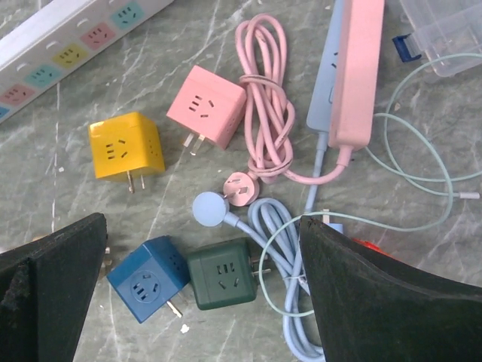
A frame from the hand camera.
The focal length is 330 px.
Does a push to the right in the image carry the white power strip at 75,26 away from or toward the blue cube socket at 148,278?
A. toward B. away from

A

If this image were shown on a transparent display and viewed from its back, is the white power strip to the left or right of the blue cube socket at 148,278?
A. right B. left

A

